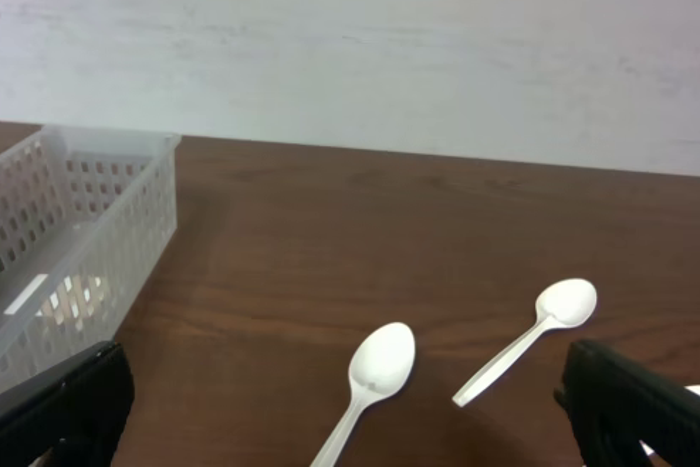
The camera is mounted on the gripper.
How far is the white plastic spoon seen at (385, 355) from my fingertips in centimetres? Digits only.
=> 21.3
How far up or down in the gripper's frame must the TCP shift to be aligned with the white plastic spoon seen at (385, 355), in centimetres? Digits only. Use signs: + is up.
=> -13.8
